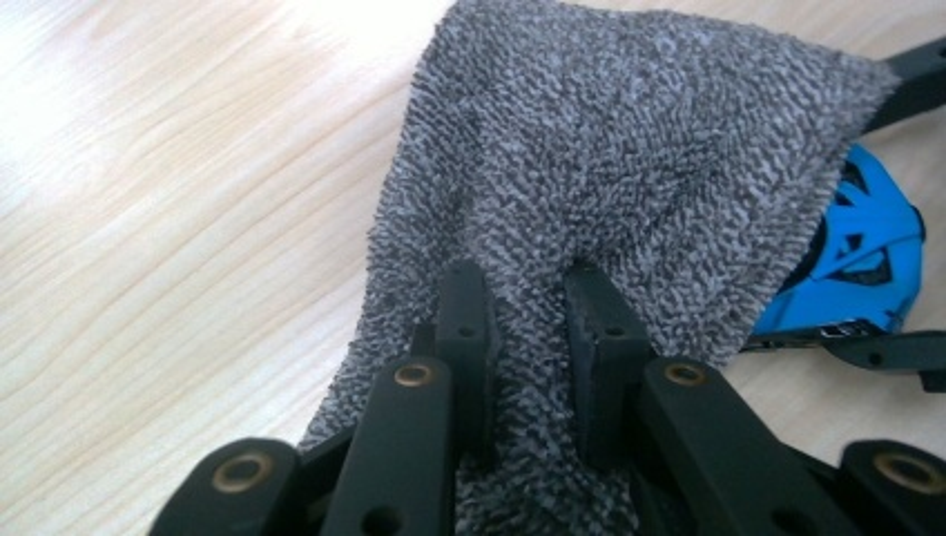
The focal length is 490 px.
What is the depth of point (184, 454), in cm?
15.9
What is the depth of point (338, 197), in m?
0.179
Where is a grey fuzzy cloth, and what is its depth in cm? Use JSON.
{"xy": [625, 139], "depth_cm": 9.8}
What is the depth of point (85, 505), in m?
0.158
